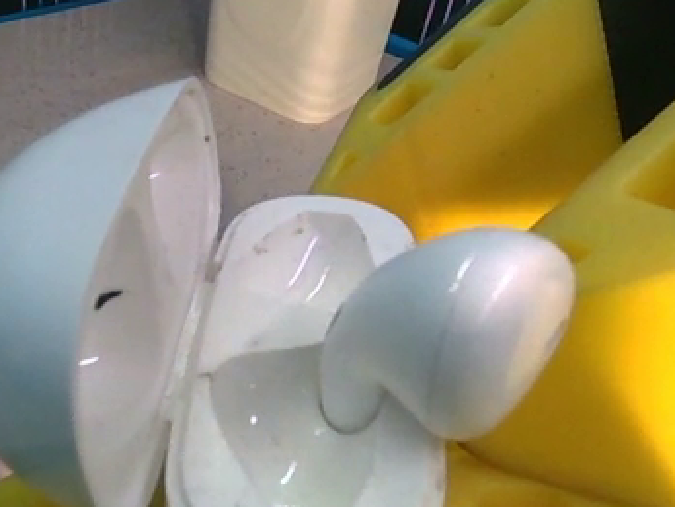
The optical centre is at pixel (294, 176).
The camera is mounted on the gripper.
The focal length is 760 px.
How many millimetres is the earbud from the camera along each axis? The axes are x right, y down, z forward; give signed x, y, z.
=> (11, 10, 50)
